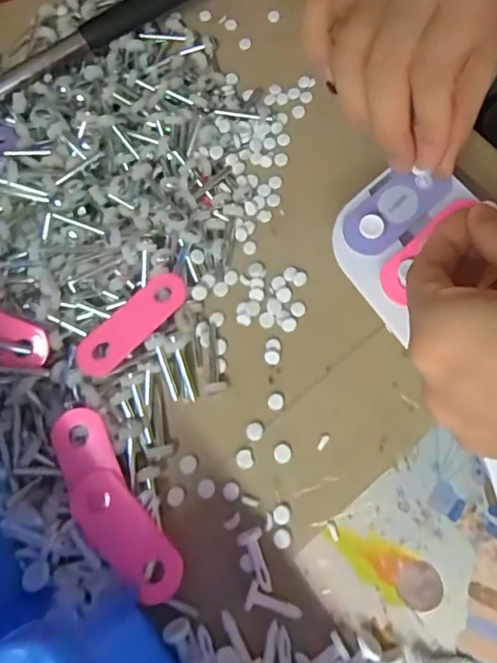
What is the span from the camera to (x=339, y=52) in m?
0.194

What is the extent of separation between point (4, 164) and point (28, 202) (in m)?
0.022

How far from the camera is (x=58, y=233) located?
0.917 ft

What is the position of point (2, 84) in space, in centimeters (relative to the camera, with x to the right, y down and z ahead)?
(-13.7, -14.1, 29.8)

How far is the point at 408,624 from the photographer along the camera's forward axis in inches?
9.73

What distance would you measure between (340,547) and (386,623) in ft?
0.104

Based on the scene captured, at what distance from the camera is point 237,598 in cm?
26.5

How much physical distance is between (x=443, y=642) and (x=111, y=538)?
0.142 metres

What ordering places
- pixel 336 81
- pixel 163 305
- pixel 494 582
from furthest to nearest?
pixel 163 305 → pixel 494 582 → pixel 336 81

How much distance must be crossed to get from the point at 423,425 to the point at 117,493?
0.137 metres

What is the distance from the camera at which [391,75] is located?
186 millimetres

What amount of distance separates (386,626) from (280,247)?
16.8cm

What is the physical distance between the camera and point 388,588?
250 mm

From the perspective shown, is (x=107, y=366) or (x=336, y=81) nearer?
(x=336, y=81)

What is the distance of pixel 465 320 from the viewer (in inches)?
5.99

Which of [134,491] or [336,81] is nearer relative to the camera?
[336,81]

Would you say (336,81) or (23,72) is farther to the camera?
(23,72)

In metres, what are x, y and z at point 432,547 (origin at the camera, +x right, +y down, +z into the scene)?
(0.080, 0.086, 0.247)

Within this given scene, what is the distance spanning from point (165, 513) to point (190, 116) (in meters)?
0.197

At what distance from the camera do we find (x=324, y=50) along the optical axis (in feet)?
0.648

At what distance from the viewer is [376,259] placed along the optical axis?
0.232m

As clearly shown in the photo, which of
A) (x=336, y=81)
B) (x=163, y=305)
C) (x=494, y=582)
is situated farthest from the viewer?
(x=163, y=305)

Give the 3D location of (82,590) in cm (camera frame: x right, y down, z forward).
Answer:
(-6.4, 9.9, 26.0)
